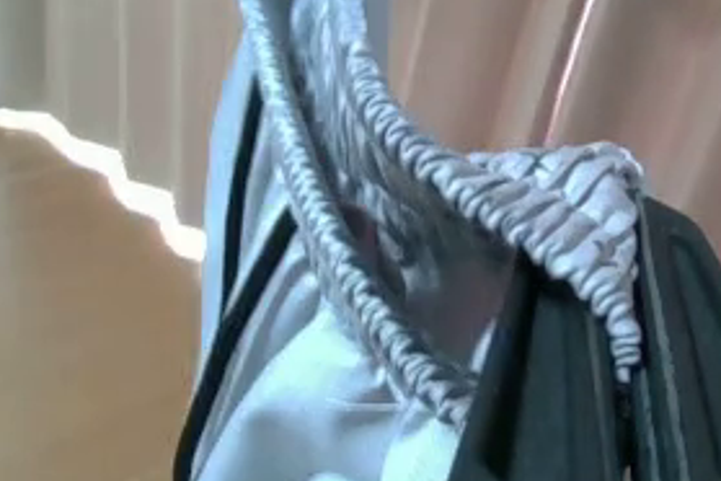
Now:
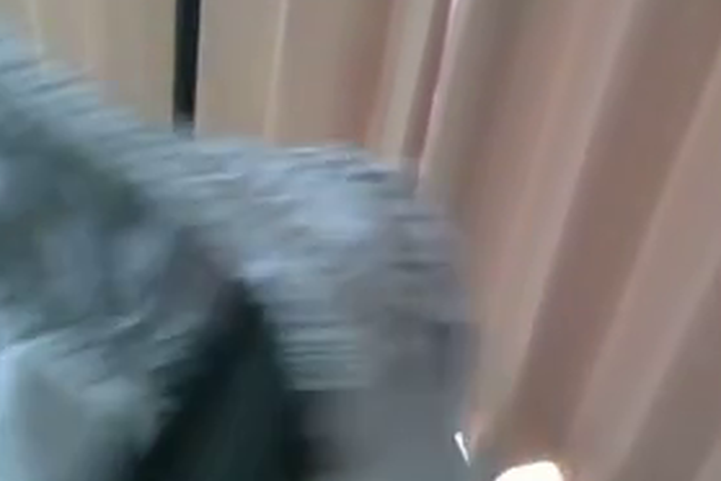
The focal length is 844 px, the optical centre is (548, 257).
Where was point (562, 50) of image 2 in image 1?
[657, 139]
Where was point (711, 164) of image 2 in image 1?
out of view
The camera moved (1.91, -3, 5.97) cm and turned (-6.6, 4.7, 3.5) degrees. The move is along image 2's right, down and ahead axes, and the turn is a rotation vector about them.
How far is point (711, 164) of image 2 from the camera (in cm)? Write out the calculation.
In image 1: out of view, so can't triangulate
Estimated depth ≈ 83.4 cm
